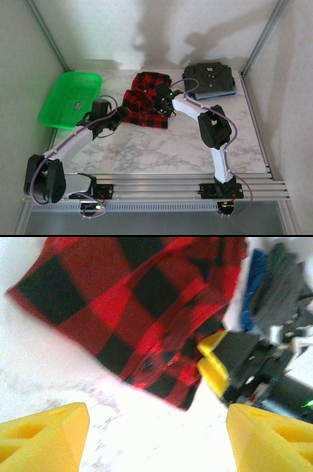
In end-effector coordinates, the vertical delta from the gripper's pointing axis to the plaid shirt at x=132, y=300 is 2.5 cm up.
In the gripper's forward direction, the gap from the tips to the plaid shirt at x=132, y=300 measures 11.9 cm.
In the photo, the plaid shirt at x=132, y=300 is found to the left of the gripper.
